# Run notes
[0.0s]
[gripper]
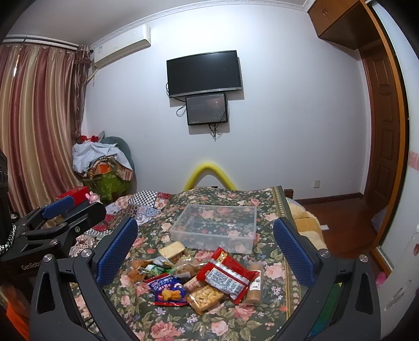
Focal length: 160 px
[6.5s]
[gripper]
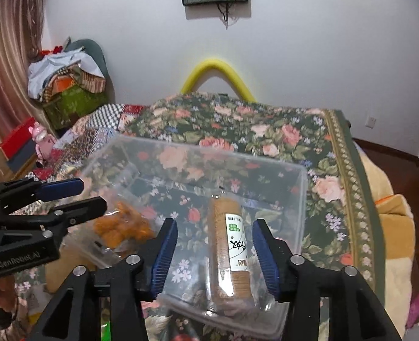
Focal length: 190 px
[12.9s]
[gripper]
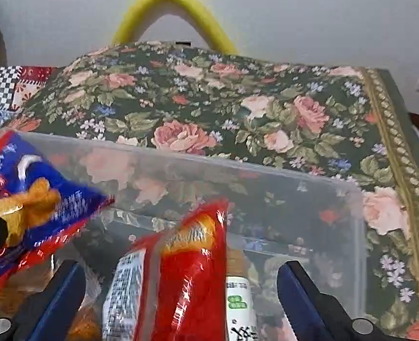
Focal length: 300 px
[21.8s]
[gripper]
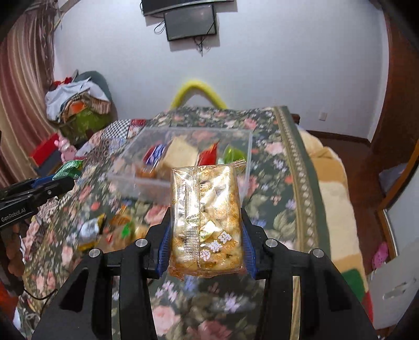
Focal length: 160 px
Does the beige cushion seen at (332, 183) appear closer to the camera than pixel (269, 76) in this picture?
yes
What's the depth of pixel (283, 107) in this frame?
~0.54m
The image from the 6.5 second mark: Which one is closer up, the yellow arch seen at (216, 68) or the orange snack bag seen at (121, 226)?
the orange snack bag
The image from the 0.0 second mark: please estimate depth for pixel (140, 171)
~1.84m
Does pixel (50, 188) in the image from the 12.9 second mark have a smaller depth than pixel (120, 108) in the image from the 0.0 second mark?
yes
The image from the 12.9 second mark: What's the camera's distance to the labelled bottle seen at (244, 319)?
~0.14m
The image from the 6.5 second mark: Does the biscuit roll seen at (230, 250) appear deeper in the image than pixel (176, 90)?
no
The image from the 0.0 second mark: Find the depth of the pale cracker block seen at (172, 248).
~0.44m
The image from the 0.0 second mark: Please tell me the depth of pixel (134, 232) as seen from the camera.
~0.10m
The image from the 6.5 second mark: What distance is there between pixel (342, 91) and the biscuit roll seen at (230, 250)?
~1.39m
